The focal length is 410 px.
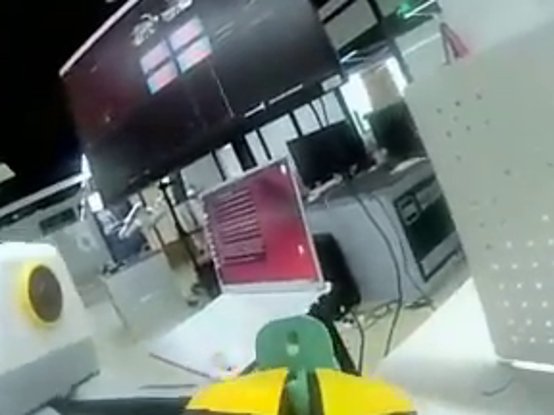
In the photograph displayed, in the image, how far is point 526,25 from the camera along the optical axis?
2085 millimetres

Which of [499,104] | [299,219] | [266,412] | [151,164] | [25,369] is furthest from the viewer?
[151,164]

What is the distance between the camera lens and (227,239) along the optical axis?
0.907 metres

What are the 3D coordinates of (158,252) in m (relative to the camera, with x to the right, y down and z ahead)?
(-1.308, 0.510, 4.368)

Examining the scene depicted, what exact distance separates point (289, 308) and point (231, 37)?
1.557ft

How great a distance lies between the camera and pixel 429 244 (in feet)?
8.455

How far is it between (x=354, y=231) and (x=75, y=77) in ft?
6.878

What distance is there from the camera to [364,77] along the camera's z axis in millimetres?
4369

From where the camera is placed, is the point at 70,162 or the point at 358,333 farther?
the point at 70,162

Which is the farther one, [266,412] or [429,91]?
[429,91]

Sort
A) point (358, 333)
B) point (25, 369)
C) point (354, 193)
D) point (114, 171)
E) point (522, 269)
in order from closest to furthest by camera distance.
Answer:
1. point (25, 369)
2. point (522, 269)
3. point (114, 171)
4. point (358, 333)
5. point (354, 193)

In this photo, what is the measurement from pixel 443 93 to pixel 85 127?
0.772 metres

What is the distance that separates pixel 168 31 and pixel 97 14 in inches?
107.18

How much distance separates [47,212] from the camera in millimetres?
5640

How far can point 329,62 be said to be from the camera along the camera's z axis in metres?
0.567

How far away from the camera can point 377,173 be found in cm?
289.0

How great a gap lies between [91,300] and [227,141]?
5.903 m

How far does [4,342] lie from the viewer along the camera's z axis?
0.114m

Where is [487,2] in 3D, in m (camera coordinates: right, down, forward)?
(1.414, -1.365, 2.221)

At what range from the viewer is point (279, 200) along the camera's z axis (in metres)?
0.741

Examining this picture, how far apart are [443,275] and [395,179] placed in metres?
0.761

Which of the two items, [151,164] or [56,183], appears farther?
[56,183]

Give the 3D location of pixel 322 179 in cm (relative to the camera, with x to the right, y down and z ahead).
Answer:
(34.0, -20.9, 304.6)
